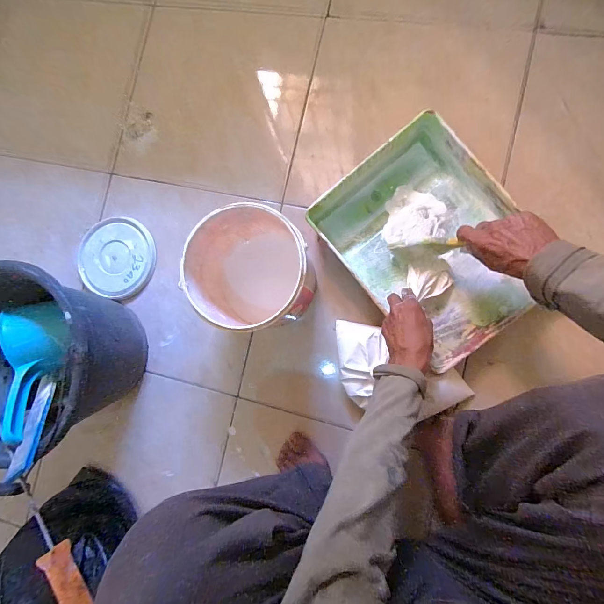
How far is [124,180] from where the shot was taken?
0.687m

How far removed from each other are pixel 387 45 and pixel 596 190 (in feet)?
1.553

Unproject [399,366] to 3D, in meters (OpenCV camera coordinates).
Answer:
(0.128, 0.085, 0.414)

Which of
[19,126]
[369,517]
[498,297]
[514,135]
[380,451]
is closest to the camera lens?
[369,517]

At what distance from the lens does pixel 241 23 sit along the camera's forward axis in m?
0.671

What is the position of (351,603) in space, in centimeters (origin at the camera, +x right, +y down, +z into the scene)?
(3.9, 23.8, 24.8)

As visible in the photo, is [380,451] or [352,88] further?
[352,88]

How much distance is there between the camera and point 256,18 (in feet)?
2.198

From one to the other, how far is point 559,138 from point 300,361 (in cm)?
62.5

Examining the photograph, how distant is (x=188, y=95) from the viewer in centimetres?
69.0

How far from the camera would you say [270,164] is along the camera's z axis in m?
0.642

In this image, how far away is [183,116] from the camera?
692mm

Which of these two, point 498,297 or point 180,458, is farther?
point 180,458

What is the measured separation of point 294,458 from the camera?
23.25 inches

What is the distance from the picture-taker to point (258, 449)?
0.609 meters

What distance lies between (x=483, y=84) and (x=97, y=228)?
2.720 ft

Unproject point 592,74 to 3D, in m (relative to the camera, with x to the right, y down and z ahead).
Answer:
(0.518, -0.406, 0.561)

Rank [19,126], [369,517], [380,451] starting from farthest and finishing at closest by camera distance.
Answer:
1. [19,126]
2. [380,451]
3. [369,517]

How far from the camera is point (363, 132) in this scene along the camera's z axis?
0.629 meters

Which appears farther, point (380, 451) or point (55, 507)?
point (55, 507)

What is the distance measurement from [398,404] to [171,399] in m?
0.477

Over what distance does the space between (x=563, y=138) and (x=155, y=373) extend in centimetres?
89.4

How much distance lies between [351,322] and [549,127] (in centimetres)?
50.6
